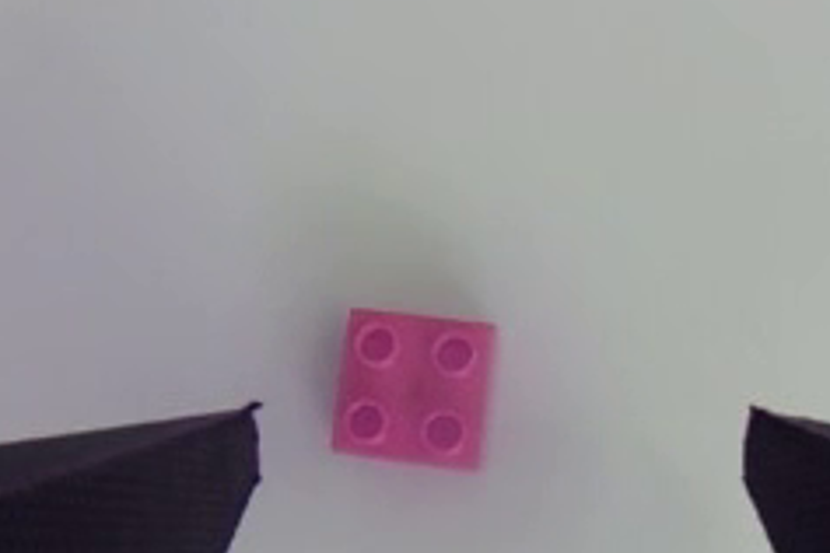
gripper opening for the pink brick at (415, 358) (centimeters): 3.1
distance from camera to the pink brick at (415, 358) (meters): 0.165
